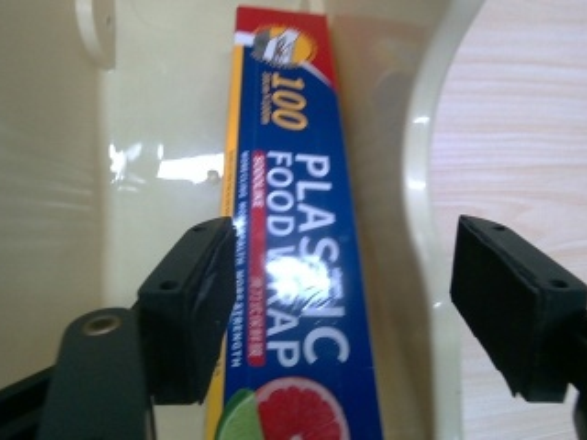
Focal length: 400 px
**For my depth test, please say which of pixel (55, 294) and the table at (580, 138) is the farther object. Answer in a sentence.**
Out of pixel (55, 294) and the table at (580, 138), the one further from the camera is the table at (580, 138).

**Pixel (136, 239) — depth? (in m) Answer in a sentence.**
From where the picture was taken, pixel (136, 239) is about 0.257m away.

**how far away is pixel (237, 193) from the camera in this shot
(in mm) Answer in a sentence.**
The camera is separated from pixel (237, 193) by 155mm.

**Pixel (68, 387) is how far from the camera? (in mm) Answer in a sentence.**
From the lens, pixel (68, 387) is about 54mm away.

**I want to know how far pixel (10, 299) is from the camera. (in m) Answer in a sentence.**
Seen from the camera, pixel (10, 299) lies at a depth of 0.158m.

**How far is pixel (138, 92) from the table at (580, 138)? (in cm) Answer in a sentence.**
A string stretched from pixel (138, 92) to the table at (580, 138) would measure 32.7cm.

